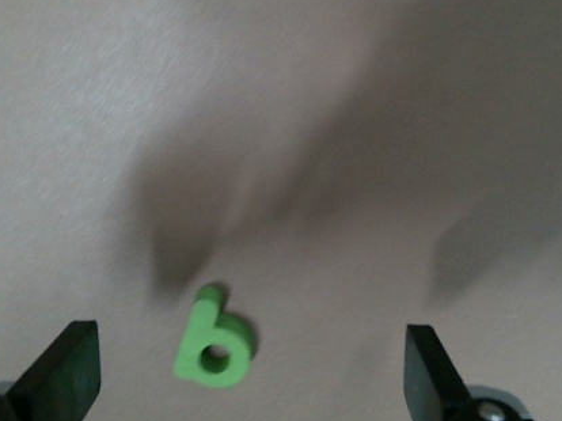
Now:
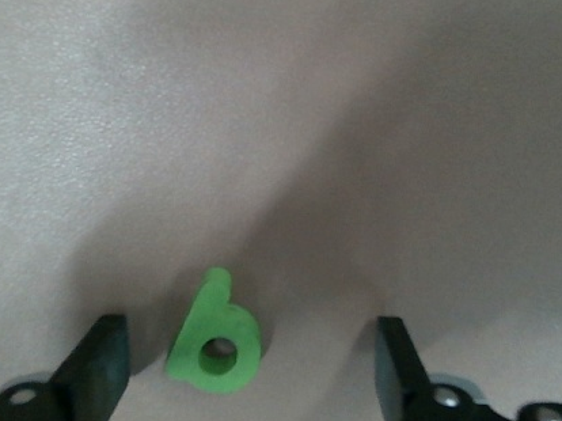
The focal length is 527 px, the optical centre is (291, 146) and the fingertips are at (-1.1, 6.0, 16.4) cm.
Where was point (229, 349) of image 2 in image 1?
[223, 352]
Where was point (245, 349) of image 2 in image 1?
[237, 353]
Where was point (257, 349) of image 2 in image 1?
[247, 352]
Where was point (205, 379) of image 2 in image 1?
[205, 377]
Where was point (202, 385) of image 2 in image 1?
[203, 381]
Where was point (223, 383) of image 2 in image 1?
[221, 380]
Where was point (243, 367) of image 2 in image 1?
[237, 367]
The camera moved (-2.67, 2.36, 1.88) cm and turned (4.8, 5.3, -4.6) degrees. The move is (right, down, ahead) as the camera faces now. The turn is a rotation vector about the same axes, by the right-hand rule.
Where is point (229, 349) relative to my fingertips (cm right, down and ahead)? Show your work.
Match in image 1: (223, 352)
Lens distortion: small
Corrected for the turn = (223, 352) rotated by (-4.8, -5.3, 4.6) degrees = (150, 401)
Shift in x = 150 - 229 = -79 px
Pixels from centre = 150 - 291 = -141 px
Depth = (focal length * move right - pixels from centre * move ahead) / shift = (527 * (-2.67) - (-141) * 1.88) / (-79) = (-1407.09 - (-265.08)) / (-79) = -1142.01 / (-79) = 14.5 cm
Right of the camera = (x - centre x) * depth / focal length = (229 - 291) * 14.5 / 527 = -1.7 cm
Down from the camera = (y - centre y) * depth / focal length = (349 - 146) * 14.5 / 527 = 5.6 cm
Offset = (right, down, depth) - fingertips = (-1.7, 5.6, 14.5) - (-1.1, 6.0, 16.4) = (-0.6, -0.4, -1.9) cm
Between the fingers? yes
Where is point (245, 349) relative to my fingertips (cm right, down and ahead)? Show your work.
Match in image 1: (237, 353)
Lens distortion: small
Corrected for the turn = (237, 353) rotated by (-4.8, -5.3, 4.6) degrees = (165, 402)
Shift in x = 165 - 245 = -80 px
Pixels from centre = 165 - 291 = -126 px
Depth = (focal length * move right - pixels from centre * move ahead) / shift = (527 * (-2.67) - (-126) * 1.88) / (-80) = (-1407.09 - (-236.88)) / (-80) = -1170.21 / (-80) = 14.6 cm
Right of the camera = (x - centre x) * depth / focal length = (245 - 291) * 14.6 / 527 = -1.3 cm
Down from the camera = (y - centre y) * depth / focal length = (349 - 146) * 14.6 / 527 = 5.6 cm
Offset = (right, down, depth) - fingertips = (-1.3, 5.6, 14.6) - (-1.1, 6.0, 16.4) = (-0.2, -0.4, -1.8) cm
Between the fingers? yes
